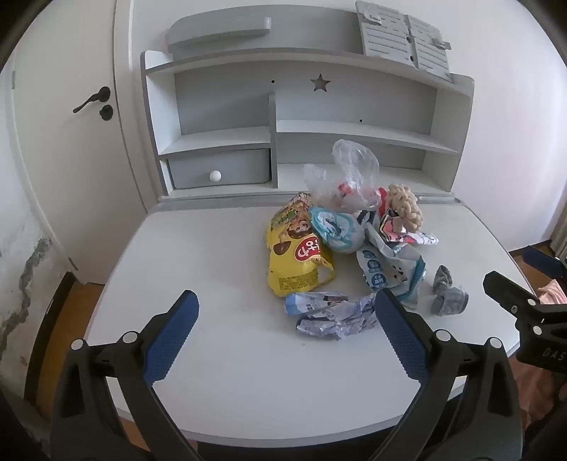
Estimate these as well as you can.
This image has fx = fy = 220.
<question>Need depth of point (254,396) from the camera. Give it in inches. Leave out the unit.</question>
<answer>6</answer>
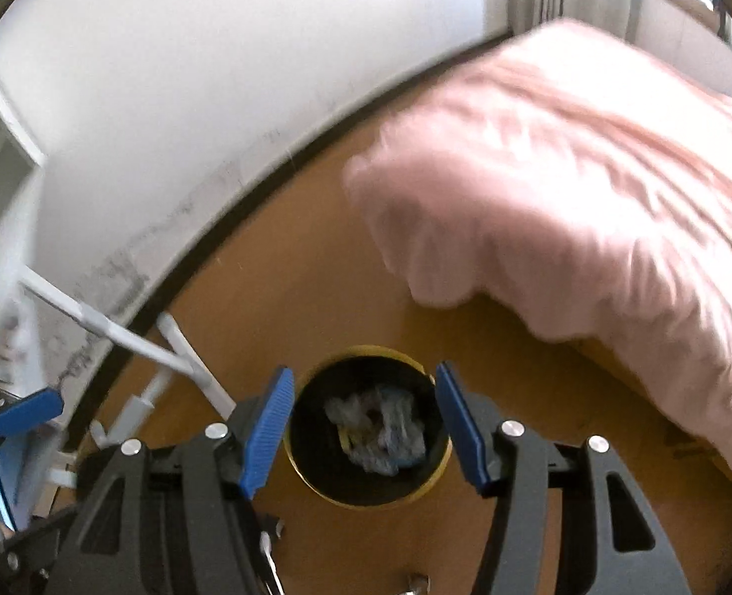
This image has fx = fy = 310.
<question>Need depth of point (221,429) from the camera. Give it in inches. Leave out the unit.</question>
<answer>3</answer>
